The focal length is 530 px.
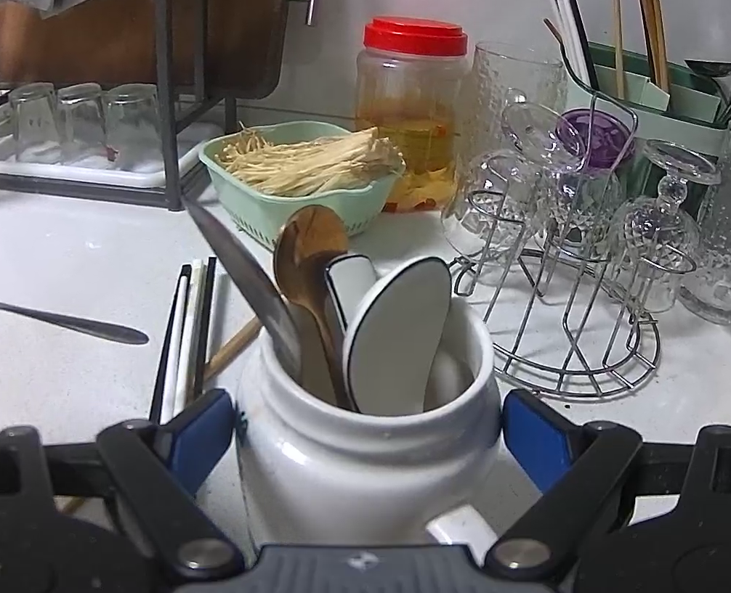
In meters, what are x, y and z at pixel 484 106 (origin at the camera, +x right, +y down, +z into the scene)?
(0.100, -0.158, 0.422)

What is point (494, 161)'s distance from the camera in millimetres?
349

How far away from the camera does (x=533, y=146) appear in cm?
32.1

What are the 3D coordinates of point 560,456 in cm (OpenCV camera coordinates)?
(3.8, 3.2, 9.8)

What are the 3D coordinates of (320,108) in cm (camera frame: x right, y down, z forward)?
(-4.8, -20.0, 54.6)

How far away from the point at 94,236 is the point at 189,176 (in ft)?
0.352

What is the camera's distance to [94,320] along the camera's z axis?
1.061ft

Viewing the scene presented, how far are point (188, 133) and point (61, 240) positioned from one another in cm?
19.9

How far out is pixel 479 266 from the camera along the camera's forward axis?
1.294 ft

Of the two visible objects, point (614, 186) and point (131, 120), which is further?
point (131, 120)

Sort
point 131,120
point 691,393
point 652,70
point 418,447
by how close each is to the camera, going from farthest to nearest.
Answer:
point 131,120, point 652,70, point 691,393, point 418,447

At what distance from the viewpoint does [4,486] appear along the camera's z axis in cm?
6.9

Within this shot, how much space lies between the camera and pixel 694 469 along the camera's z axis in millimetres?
72

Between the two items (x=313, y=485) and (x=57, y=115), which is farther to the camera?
(x=57, y=115)

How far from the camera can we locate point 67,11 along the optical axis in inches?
17.34

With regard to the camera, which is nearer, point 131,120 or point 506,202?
point 506,202

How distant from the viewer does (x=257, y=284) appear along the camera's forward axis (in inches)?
4.78

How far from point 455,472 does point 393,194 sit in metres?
0.371

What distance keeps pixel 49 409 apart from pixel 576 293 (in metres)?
0.368

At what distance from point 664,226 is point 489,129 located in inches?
6.72

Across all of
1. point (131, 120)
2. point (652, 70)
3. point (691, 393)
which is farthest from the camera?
point (131, 120)

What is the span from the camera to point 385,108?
0.439 m

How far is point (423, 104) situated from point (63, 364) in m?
0.343
